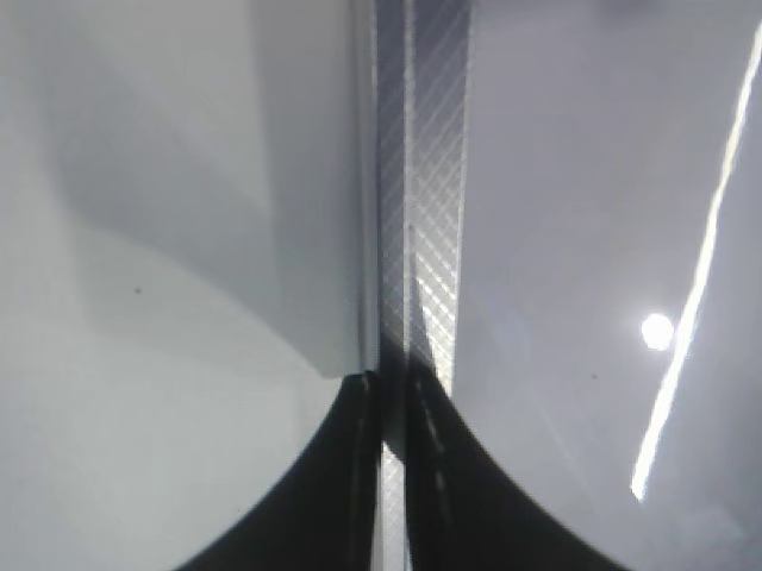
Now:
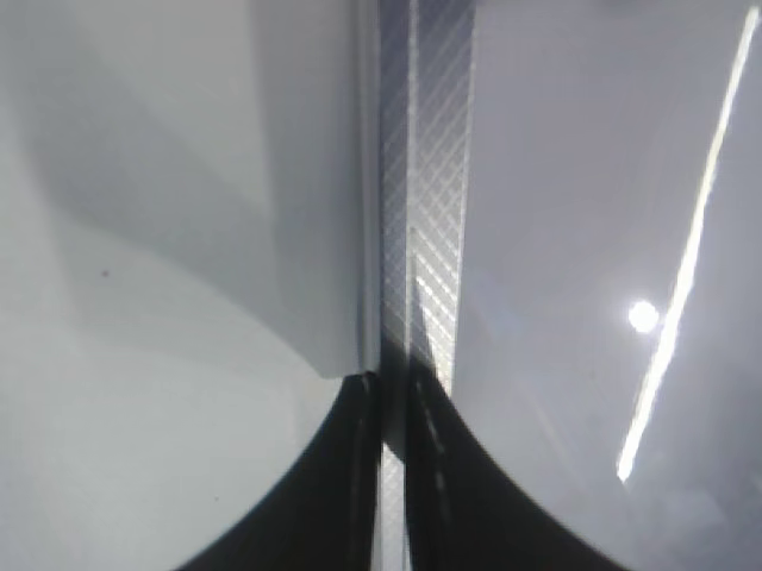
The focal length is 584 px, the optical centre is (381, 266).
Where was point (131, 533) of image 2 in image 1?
[149, 543]
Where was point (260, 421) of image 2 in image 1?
[276, 433]
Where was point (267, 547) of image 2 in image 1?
on the gripper
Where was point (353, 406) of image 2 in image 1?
on the gripper
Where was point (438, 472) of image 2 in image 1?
on the gripper
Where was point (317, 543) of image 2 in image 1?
on the gripper
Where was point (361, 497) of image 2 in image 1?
on the gripper
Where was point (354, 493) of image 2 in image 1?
on the gripper
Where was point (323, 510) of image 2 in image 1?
on the gripper
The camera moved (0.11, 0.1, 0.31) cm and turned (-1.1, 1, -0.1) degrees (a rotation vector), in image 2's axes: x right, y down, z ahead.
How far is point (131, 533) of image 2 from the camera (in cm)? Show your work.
In image 1: (149, 543)
Lens distortion: small
With the camera's turn undone = (149, 543) rotated by (1.1, -1, 0.1) degrees = (139, 531)
Disparity in x = 139 − 131 = 8 px, too small to triangulate
Depth ≈ 17.5 cm
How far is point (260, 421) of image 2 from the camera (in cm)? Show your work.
In image 1: (276, 433)
Lens distortion: small
With the camera's turn undone = (276, 433) rotated by (1.1, -1, 0.1) degrees = (266, 421)
Disparity in x = 266 − 260 = 6 px, too small to triangulate
Depth ≈ 16.6 cm
